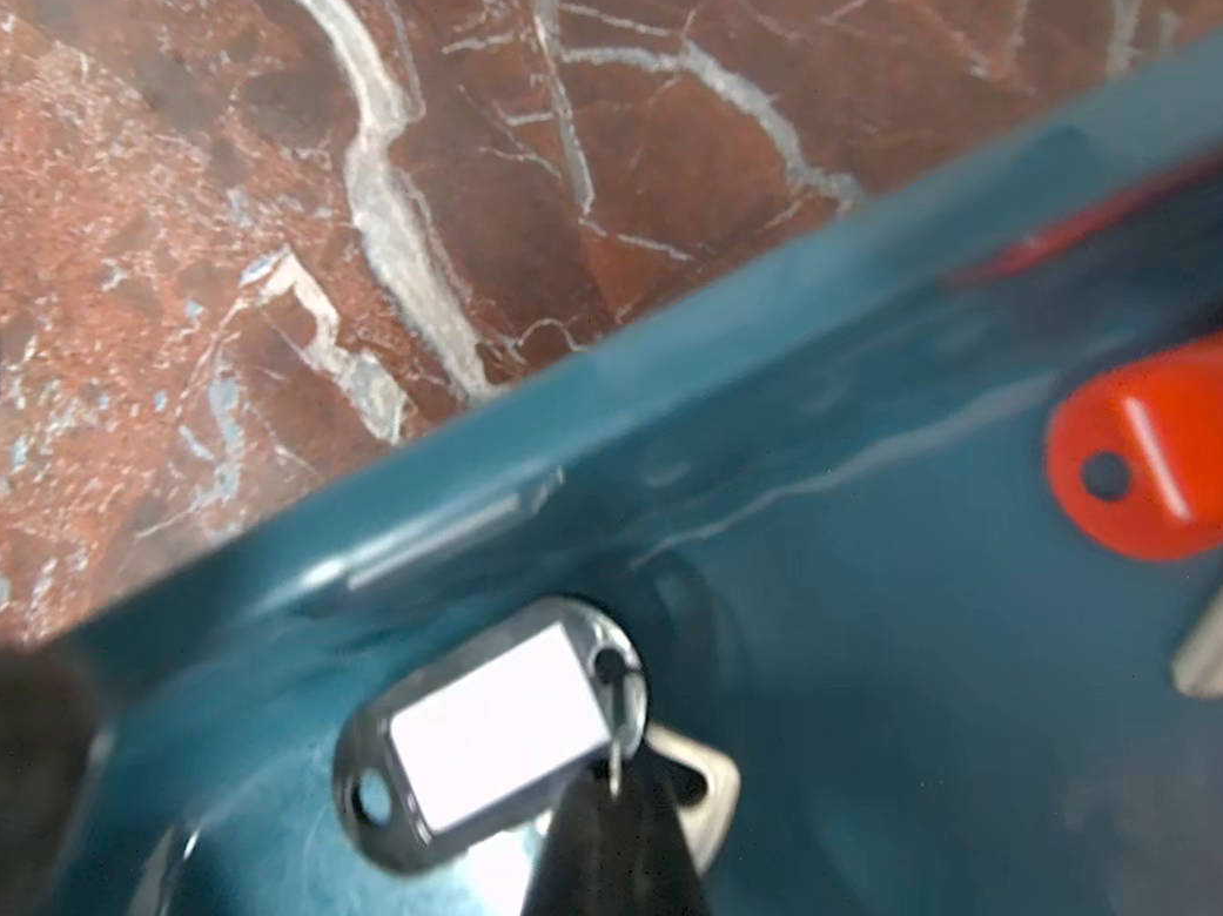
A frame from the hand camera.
Actual length of the white label, please. [mm] Roughly is fine. Write numbers in words.
Answer:
twenty-six millimetres
Compute the depth of the white label in camera coordinates. [mm] Roughly is fine. Write numbers in words.
Answer:
ninety-eight millimetres
